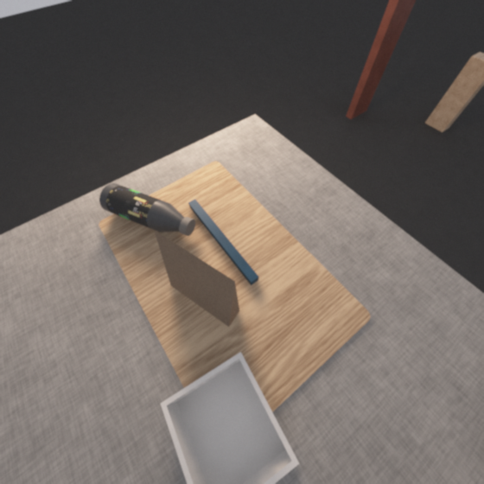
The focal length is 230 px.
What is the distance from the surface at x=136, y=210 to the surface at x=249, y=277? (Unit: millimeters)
216
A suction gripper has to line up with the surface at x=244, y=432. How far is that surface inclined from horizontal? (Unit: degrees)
0
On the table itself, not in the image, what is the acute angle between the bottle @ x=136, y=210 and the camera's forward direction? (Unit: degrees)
63
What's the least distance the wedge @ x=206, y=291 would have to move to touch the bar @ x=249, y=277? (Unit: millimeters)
42
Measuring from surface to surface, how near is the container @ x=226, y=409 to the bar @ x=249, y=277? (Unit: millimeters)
99
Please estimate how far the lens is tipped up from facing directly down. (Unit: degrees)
29
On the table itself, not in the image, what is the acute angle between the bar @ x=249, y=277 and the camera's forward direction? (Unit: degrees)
33
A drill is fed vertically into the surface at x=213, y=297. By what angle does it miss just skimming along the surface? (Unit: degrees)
12
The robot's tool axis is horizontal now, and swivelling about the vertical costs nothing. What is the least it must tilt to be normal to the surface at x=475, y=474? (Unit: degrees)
90
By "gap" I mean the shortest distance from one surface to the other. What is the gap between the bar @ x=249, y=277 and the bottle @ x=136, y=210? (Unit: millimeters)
14
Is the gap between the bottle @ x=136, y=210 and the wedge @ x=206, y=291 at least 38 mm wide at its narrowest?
Yes.
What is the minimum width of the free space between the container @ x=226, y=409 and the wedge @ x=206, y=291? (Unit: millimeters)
41
